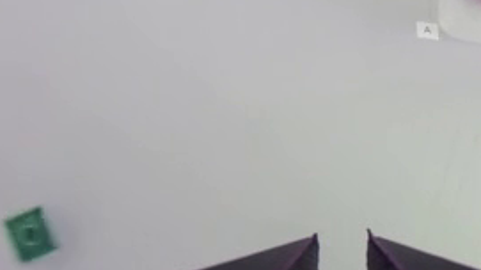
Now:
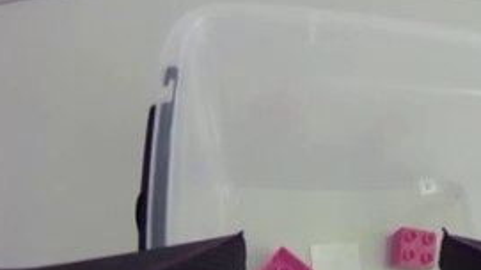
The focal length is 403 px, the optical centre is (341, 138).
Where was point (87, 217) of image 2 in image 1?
out of view
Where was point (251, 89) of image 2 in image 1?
out of view
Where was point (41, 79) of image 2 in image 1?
out of view
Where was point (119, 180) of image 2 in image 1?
out of view
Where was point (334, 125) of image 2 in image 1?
out of view
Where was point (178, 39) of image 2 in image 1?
out of view
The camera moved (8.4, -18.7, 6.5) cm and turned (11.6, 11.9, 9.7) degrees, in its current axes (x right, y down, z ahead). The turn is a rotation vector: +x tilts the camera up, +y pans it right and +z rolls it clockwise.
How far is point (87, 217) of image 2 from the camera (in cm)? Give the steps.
Same point in image 1: out of view, so can't triangulate
Estimated depth ≈ 27.8 cm
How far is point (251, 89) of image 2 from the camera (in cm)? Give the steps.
Same point in image 1: out of view, so can't triangulate
Estimated depth ≈ 22.2 cm
